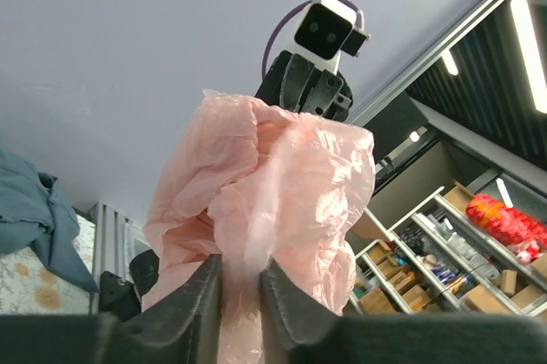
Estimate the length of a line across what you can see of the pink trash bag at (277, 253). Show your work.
True span ≈ 11.4 cm
Edge pixels: (148, 217), (354, 275)
Span in the image = √((354 − 148)² + (275 − 217)²) = 214 px
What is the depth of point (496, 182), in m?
3.997
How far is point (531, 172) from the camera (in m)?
3.749
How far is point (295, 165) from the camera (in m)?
0.171
